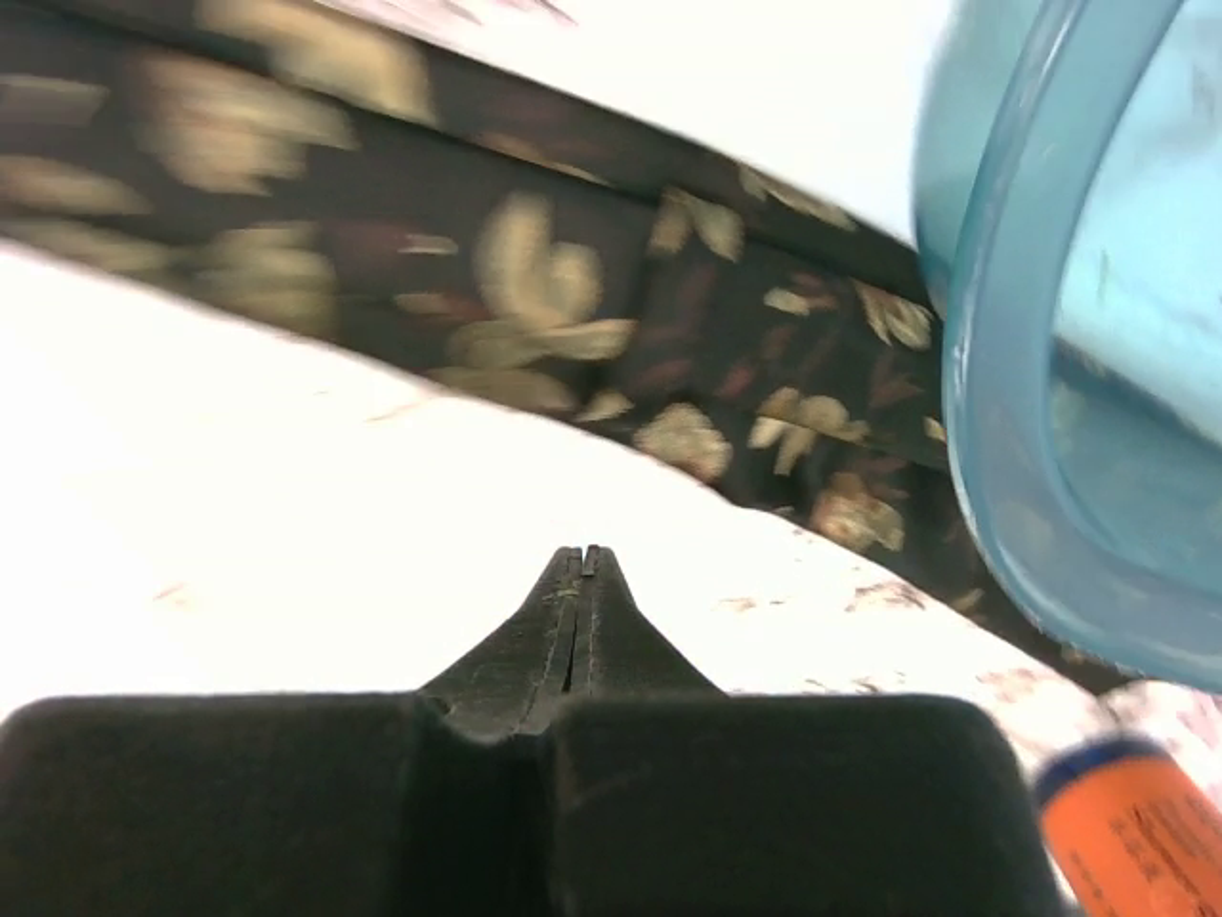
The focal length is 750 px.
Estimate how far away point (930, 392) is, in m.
0.178
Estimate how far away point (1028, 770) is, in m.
0.273
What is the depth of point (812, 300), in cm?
16.3
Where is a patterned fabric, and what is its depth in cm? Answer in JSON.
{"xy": [294, 167], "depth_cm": 14.0}
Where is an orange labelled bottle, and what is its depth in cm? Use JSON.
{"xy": [1131, 826], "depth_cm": 24.8}
